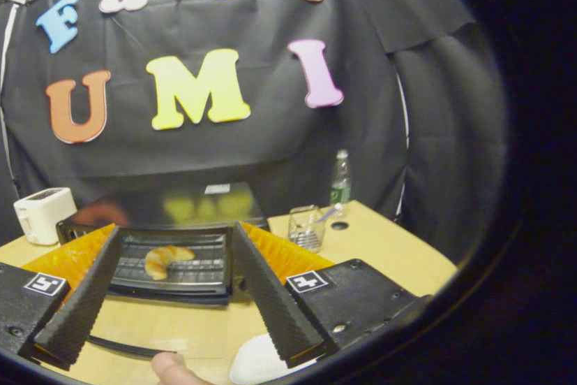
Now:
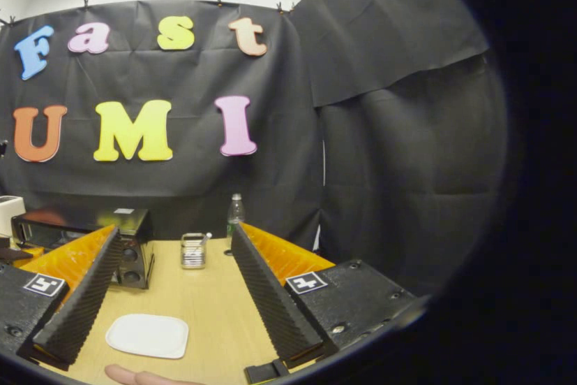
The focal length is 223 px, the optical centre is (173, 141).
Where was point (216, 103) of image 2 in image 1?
[290, 48]
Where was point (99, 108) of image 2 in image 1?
[151, 67]
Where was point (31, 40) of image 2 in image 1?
[54, 11]
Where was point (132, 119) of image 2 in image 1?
[194, 74]
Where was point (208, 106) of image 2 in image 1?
[281, 53]
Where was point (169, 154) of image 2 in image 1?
[246, 111]
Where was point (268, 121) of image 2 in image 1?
[347, 68]
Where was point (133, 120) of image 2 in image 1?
[195, 75]
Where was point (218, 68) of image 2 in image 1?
[280, 13]
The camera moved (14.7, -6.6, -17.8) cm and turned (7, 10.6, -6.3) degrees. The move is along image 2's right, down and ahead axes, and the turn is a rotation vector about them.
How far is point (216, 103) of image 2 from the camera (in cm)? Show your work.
In image 1: (290, 48)
Lens distortion: too large to triangulate
Estimated depth ≈ 99.8 cm
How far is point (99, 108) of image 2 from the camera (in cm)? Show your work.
In image 1: (151, 67)
Lens distortion: too large to triangulate
Estimated depth ≈ 101.3 cm
